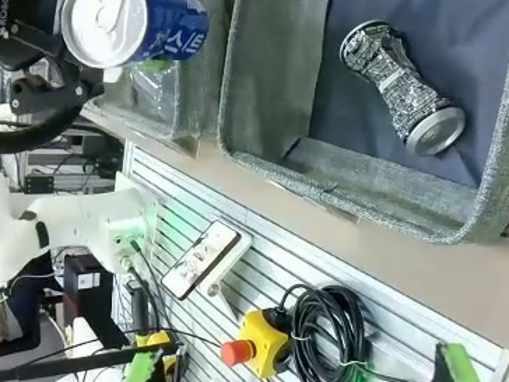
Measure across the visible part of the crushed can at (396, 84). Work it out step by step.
Physical span ~ 12.0 cm
Edge pixels: (351, 32), (449, 146)
Span in pixels = sqrt((449 - 351)**2 + (146 - 32)**2) = 150 px
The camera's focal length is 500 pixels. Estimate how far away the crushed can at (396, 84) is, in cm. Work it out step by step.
Depth = focal length * physical span / span in pixels = 500 * 12.0 / 150 = 40.0 cm
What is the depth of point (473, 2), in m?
0.353
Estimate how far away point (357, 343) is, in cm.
62.6
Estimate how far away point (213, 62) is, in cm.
55.1
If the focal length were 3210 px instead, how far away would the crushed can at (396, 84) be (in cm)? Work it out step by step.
Depth = focal length * physical span / span in pixels = 3210 * 12.0 / 150 = 256.8 cm
